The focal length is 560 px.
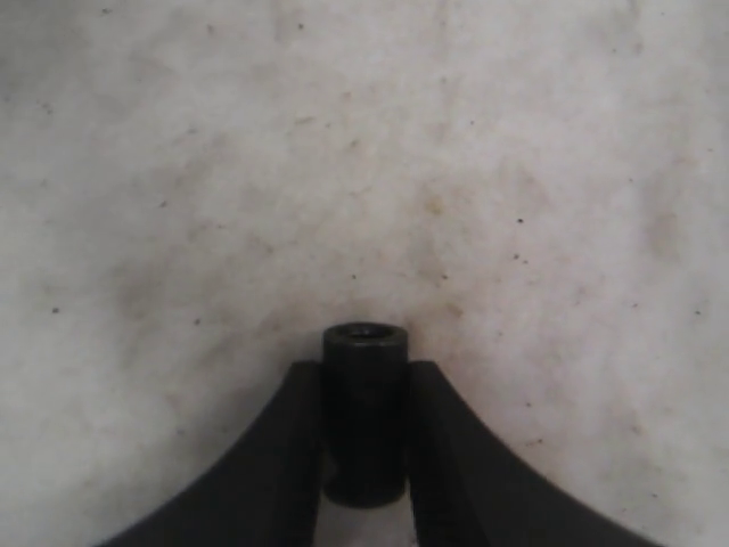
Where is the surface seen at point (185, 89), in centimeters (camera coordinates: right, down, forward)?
(-3.6, -3.1, 11.1)

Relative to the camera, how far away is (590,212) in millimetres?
134

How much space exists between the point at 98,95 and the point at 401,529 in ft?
0.370

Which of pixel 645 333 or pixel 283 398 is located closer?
pixel 283 398

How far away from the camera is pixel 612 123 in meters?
0.133

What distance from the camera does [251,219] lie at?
11.6 cm

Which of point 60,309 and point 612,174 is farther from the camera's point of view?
point 612,174

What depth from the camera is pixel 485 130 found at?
12.6 centimetres

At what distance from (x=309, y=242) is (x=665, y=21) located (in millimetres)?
100

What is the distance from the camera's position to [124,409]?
4.46 inches

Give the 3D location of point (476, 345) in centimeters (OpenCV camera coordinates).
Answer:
(2.6, 2.3, 13.0)

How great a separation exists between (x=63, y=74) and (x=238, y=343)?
0.203ft

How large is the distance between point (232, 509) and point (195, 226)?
62mm

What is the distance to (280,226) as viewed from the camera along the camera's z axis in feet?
0.386

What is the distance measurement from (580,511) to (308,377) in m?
0.053

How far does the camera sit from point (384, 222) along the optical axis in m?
0.122

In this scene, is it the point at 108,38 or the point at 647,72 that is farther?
the point at 647,72

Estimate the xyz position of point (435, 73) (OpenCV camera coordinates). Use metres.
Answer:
(0.015, -0.038, 0.123)

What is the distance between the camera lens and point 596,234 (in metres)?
0.134

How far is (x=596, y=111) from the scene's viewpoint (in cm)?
13.2

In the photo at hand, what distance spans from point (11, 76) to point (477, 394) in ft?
0.381
